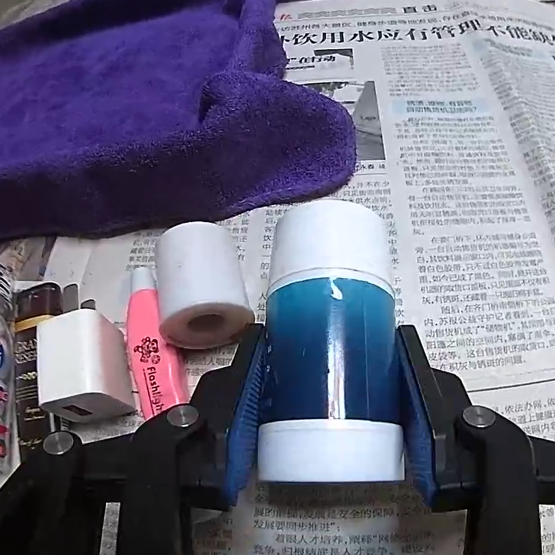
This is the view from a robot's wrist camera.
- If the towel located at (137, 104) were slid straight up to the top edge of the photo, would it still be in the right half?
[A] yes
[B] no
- B
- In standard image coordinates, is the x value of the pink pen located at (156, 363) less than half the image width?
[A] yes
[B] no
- A
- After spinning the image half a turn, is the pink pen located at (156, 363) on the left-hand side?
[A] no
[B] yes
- A
